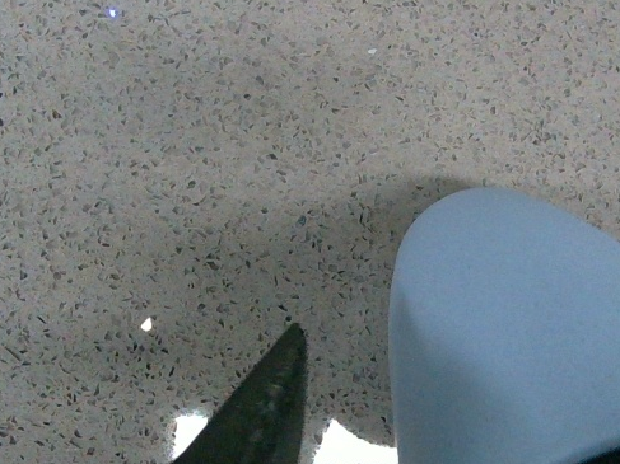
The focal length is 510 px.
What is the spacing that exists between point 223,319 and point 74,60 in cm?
10.2

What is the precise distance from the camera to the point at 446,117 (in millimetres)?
186

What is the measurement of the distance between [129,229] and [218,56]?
2.66 inches

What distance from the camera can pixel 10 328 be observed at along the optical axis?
6.44 inches

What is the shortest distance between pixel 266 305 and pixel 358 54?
0.10 meters

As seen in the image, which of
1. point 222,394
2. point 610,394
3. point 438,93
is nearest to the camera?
point 610,394

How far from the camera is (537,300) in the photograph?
8.5cm

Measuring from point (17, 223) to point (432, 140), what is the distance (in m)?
0.14

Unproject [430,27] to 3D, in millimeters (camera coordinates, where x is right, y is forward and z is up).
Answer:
(46, 191, 77)

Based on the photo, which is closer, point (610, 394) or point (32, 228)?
point (610, 394)

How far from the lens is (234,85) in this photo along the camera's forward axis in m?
0.18

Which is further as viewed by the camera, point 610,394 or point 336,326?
point 336,326

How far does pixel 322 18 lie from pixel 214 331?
118 millimetres

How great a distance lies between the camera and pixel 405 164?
0.18 meters

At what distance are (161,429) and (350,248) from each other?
0.09 meters

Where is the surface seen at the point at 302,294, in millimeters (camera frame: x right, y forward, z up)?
(-2, 172, -21)

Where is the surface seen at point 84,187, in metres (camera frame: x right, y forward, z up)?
(-0.074, 0.172, 0.015)

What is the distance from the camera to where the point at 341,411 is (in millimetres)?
168

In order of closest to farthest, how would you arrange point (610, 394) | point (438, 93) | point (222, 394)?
point (610, 394)
point (222, 394)
point (438, 93)

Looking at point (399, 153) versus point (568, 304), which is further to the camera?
point (399, 153)

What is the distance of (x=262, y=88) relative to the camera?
18.2 cm

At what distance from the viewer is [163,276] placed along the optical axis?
0.17 meters

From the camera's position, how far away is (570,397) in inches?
2.59
